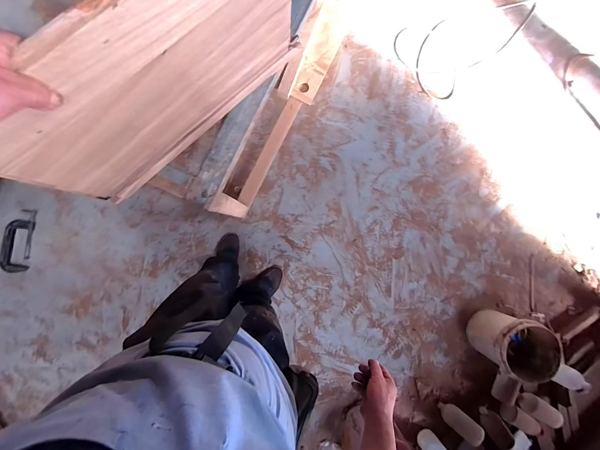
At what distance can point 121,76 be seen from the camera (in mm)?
328

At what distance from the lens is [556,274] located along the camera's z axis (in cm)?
135.5

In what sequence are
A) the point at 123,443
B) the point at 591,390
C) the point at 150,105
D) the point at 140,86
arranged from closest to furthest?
the point at 123,443 → the point at 140,86 → the point at 150,105 → the point at 591,390

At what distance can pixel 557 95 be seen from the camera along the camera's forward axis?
1.378m

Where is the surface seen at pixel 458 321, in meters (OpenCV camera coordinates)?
(0.798, 0.486, 1.356)

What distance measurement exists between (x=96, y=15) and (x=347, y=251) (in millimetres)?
1191

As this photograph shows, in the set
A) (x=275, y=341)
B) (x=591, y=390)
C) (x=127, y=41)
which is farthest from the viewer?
(x=591, y=390)

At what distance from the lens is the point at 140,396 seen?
263mm

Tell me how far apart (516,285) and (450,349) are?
46.2 centimetres

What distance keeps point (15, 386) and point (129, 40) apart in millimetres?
1613

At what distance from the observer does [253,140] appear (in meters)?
1.260

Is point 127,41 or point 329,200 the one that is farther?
point 329,200

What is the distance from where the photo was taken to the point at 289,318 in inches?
50.93

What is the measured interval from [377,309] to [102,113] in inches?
50.95

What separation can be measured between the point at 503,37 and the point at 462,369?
1657 mm

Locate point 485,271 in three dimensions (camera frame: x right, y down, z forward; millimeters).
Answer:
(939, 236, 1361)

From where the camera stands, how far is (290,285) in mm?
1300

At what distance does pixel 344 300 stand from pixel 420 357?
46.7 cm

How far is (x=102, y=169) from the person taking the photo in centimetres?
43.9

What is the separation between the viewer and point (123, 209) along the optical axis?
1.229m

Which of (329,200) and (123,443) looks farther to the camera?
(329,200)

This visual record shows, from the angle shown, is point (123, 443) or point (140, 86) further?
point (140, 86)

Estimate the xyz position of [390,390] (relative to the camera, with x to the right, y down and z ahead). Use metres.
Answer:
(0.187, 0.342, 0.555)
